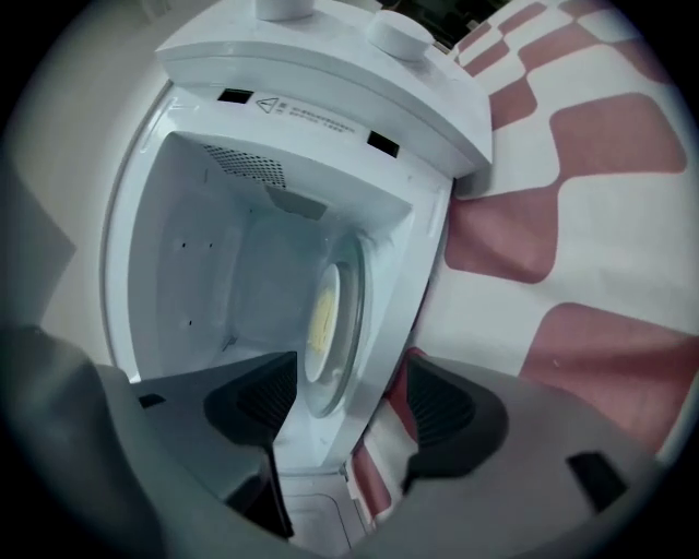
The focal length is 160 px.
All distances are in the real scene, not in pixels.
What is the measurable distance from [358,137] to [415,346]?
0.538 ft

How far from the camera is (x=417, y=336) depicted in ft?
0.437

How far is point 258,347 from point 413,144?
41.1cm

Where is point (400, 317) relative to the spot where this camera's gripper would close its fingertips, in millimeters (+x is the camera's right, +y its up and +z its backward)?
(43, 23, -10)

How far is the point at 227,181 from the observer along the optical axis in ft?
0.476

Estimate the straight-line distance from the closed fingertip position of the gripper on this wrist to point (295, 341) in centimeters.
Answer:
28.8

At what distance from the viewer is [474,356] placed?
8.2 centimetres

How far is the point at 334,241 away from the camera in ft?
1.051

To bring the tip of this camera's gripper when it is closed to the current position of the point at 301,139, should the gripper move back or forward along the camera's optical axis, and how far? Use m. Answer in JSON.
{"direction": "back", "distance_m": 0.030}

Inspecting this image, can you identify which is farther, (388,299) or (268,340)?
(268,340)

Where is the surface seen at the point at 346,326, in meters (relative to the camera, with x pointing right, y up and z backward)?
(-0.004, -0.046, -0.144)

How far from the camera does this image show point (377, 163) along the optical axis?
0.091 metres

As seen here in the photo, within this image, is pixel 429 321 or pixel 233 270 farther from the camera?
pixel 233 270

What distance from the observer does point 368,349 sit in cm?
11.9

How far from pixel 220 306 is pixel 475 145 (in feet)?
1.282

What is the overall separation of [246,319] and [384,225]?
344mm

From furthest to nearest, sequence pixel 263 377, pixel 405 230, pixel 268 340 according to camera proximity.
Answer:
pixel 268 340 > pixel 405 230 > pixel 263 377

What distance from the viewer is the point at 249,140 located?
2.70 inches

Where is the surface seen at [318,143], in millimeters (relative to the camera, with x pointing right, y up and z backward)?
(-19, 77, -80)

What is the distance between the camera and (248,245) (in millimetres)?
296

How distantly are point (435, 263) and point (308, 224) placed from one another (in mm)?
266

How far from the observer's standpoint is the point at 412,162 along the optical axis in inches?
3.85

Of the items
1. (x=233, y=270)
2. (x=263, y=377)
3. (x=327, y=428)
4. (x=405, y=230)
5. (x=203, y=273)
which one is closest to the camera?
(x=263, y=377)

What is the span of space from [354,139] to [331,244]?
0.254 meters

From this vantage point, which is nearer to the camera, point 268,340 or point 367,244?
point 367,244

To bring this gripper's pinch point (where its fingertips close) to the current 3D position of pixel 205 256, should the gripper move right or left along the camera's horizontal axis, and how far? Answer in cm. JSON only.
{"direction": "left", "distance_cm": 20.0}

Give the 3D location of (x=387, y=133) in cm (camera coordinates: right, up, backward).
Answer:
(2.4, 9.3, -8.7)
